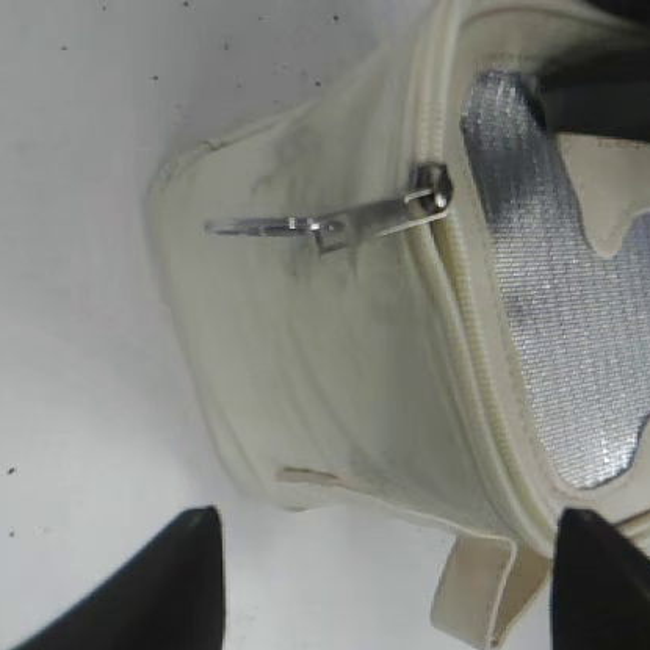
From the fingertips, the distance to the bag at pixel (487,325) comes to 0.059 m.
Looking through the camera, the zipper at pixel (337,231) is about 0.166 m away.
The lateral offset of the zipper at pixel (337,231) from the gripper fingertips is 0.010 m left.
